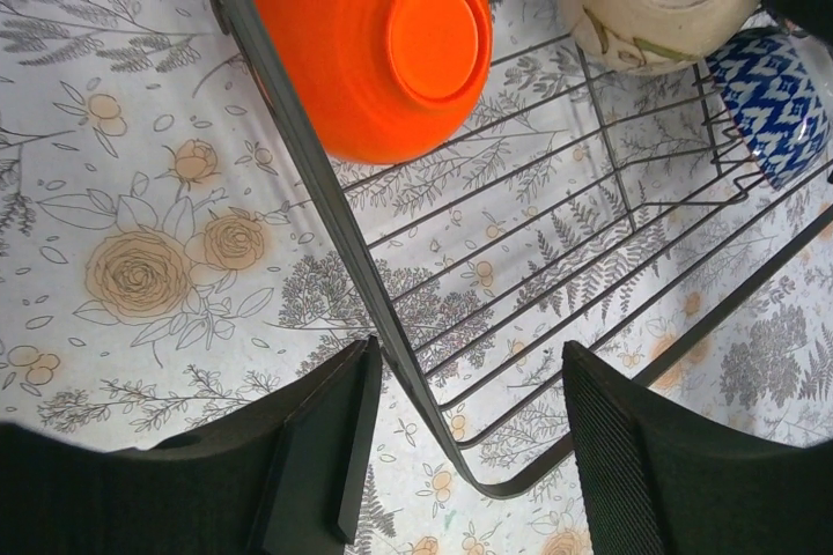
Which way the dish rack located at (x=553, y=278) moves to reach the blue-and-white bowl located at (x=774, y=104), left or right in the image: right.
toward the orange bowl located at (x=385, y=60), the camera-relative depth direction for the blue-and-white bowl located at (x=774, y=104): closer
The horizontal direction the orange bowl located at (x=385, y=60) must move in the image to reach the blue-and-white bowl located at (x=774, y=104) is right.
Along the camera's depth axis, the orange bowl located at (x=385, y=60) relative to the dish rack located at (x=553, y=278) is closer.
